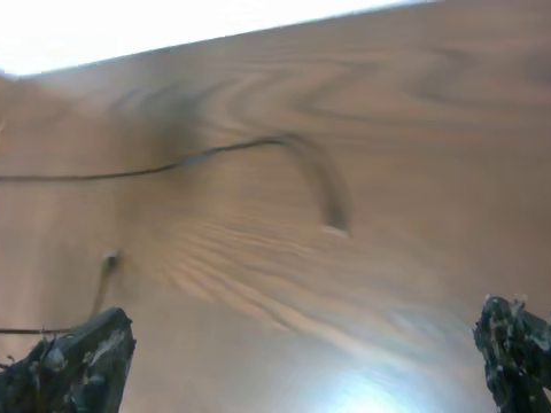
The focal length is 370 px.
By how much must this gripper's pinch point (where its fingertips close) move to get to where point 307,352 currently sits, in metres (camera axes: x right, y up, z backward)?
(0.027, -0.110, -0.272)

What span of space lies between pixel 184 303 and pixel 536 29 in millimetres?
466

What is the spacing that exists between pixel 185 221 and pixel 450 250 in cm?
33.4

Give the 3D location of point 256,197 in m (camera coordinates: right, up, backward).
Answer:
(-0.021, 0.010, -0.439)

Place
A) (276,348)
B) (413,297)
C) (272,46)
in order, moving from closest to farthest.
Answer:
(413,297) → (276,348) → (272,46)

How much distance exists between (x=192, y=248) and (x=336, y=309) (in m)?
0.218

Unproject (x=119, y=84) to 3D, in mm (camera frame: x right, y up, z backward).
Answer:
(-273, 216, -669)

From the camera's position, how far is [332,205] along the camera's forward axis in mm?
378

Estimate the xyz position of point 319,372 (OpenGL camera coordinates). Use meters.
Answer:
(0.043, -0.159, -0.356)

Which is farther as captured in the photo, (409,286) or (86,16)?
(86,16)

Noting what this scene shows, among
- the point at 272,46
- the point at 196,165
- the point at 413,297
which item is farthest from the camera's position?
the point at 196,165

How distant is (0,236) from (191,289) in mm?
638

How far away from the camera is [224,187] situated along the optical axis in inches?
18.59

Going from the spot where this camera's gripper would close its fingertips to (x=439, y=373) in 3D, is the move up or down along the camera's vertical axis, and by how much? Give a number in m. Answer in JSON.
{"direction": "down", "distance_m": 0.101}

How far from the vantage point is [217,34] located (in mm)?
522

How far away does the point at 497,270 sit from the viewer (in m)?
0.281

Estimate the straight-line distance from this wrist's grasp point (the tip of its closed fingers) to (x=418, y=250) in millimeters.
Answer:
255

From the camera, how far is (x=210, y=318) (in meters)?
0.450

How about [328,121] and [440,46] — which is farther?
[328,121]

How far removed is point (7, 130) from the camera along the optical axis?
3.109 ft

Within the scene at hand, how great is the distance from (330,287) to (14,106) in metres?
0.970

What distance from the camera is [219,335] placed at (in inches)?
17.20

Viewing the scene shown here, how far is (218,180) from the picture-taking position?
48.1 cm

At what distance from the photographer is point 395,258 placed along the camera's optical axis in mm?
330

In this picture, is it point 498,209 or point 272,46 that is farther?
point 272,46

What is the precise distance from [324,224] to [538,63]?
0.230 m

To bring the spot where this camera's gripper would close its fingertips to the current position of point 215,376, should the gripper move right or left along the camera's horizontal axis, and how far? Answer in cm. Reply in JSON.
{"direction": "left", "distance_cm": 7.3}
